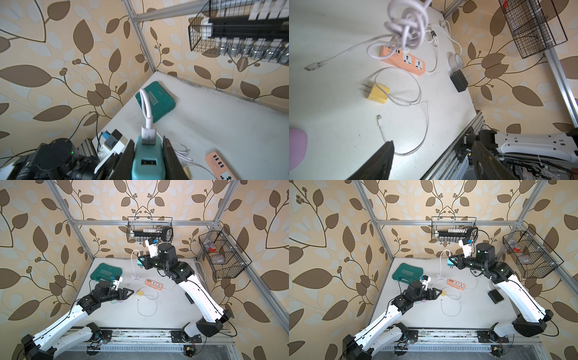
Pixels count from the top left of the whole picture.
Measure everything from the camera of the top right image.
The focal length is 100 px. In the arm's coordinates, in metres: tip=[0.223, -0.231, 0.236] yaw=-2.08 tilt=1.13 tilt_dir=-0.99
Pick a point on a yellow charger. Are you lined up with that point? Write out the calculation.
Yellow charger: pixel (378, 93)
Going straight down, the gripper lands at: (367, 144)
Gap right in the image ≈ -0.010 m, ignoring height (the point only appears right of the landing spot because of the viewpoint)
Gap up in the image ≈ 0.109 m
Image right, in the arm's axes = (cos(yaw), sin(yaw)) = (cos(-2.08), sin(-2.08)) = (-0.487, -0.873)
Image up, in the arm's axes = (-sin(yaw), cos(yaw)) = (0.873, -0.487)
Move = gap right × image right + gap up × image up = -0.010 × (-0.487, -0.873) + 0.109 × (0.873, -0.487) = (0.100, -0.044) m
Target = tip + move = (0.223, -0.231) + (0.100, -0.044) = (0.323, -0.275) m
Length of the move = √(0.100² + (-0.044)²) = 0.109 m
Lined up (within 0.02 m)? 0.109 ≥ 0.02, so no
